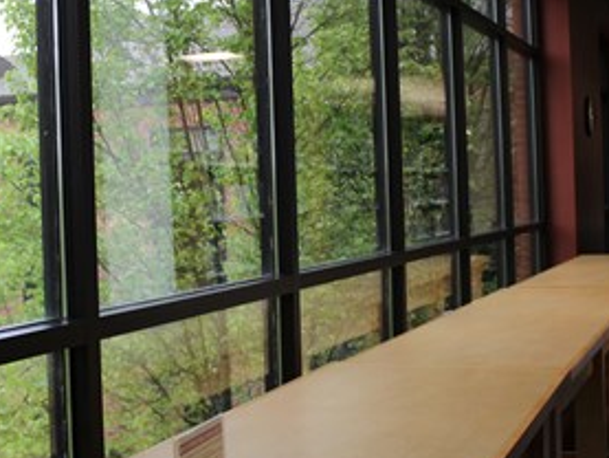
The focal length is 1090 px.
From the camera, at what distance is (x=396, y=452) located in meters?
1.80

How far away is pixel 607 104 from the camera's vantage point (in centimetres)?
1373

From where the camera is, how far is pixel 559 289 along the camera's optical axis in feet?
14.3

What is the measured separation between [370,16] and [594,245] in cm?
531

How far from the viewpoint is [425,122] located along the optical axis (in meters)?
5.82

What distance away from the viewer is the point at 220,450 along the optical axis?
4.77 ft

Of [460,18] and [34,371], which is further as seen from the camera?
[460,18]

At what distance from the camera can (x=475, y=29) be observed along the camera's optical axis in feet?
22.6

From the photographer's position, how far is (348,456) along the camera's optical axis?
1787 millimetres

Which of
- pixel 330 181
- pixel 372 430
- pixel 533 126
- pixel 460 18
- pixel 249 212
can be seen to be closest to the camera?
pixel 372 430

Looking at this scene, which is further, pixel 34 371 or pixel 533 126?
pixel 533 126

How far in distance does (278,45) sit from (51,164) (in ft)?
4.70

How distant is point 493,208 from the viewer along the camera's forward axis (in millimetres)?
7536

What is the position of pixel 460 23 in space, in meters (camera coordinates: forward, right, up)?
(6.38, 0.90, 1.20)

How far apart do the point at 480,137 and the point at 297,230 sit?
3.47 m

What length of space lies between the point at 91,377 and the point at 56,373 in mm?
94

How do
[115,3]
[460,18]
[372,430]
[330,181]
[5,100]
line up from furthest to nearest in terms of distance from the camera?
[460,18] > [330,181] > [115,3] > [5,100] > [372,430]

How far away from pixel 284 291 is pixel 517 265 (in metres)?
4.64

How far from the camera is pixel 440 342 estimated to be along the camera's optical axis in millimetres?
3069

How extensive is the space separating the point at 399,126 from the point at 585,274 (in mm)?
1082

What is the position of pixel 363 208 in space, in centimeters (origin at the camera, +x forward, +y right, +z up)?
(487, 26, 9)

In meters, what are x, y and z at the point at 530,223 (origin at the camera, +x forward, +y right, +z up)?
(8.61, 1.75, 0.05)

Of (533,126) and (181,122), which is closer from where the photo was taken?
(181,122)
